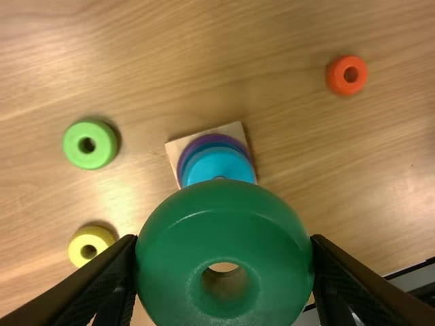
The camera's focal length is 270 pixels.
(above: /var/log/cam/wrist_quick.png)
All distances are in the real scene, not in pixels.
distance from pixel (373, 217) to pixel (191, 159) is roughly 257 millimeters
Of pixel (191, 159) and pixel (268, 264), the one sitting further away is pixel (191, 159).
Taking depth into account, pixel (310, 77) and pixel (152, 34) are 179 millimeters apart.
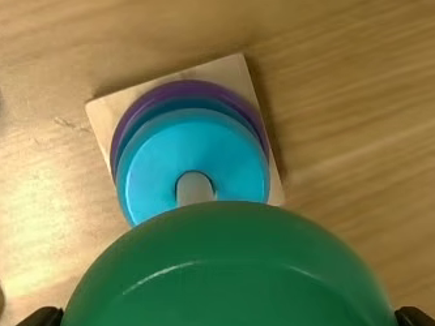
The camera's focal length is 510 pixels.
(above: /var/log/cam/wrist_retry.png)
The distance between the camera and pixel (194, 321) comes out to 75 millimeters.
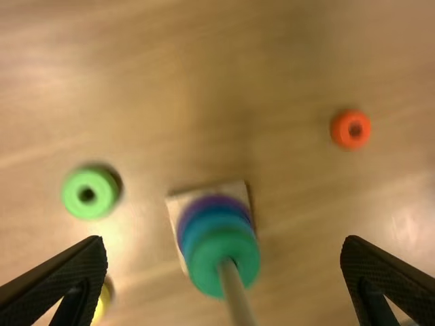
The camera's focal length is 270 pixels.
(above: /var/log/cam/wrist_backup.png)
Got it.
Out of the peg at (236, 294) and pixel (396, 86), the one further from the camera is pixel (396, 86).
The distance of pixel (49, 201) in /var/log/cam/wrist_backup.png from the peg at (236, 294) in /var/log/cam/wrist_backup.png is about 217 millimeters.
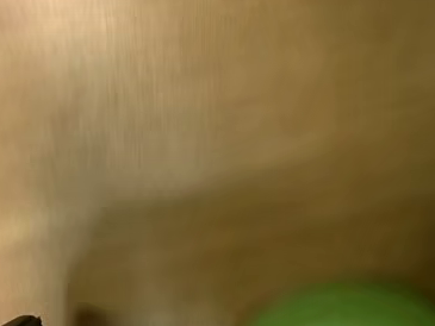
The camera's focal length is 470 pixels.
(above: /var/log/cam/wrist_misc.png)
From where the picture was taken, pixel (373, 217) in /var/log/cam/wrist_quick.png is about 342 millimeters away.
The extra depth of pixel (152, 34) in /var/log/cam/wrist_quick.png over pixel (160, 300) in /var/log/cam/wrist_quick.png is 194 millimeters.
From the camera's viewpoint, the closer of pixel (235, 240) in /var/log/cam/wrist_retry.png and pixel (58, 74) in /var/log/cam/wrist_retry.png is pixel (235, 240) in /var/log/cam/wrist_retry.png.
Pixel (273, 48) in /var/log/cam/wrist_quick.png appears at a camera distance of 289 millimeters.
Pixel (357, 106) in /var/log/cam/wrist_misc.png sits 89 millimeters from the camera.
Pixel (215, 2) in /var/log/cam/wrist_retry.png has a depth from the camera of 266 millimeters.
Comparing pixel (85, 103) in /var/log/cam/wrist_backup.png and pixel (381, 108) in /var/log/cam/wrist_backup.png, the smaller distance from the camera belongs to pixel (85, 103) in /var/log/cam/wrist_backup.png.
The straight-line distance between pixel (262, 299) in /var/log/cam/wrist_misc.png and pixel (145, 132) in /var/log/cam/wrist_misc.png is 42 millimeters.
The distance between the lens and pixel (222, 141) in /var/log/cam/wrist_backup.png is 288 millimeters.
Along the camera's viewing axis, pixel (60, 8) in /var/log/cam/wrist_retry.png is 260 millimeters out.
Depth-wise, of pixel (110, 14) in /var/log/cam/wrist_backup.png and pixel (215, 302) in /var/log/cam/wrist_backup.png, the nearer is pixel (110, 14) in /var/log/cam/wrist_backup.png.
